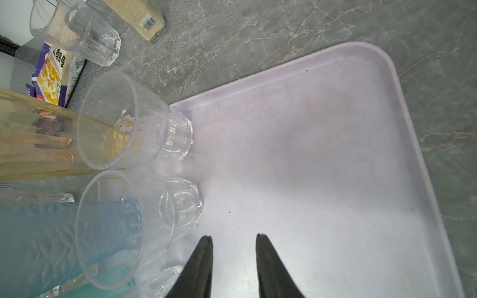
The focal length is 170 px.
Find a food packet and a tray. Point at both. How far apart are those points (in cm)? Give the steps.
Food packet: at (58, 66), depth ≈ 33.6 cm
Tray: at (303, 162), depth ≈ 16.5 cm
Offset across the image ≈ 45.2 cm
Depth offset = 33.6 - 16.5 = 17.1 cm
Total distance = sqrt(offset across the image^2 + depth offset^2) = sqrt(45.2^2 + 17.1^2) = 48.3 cm
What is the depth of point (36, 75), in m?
0.398
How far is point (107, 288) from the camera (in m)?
0.124
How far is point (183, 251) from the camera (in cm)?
20.5
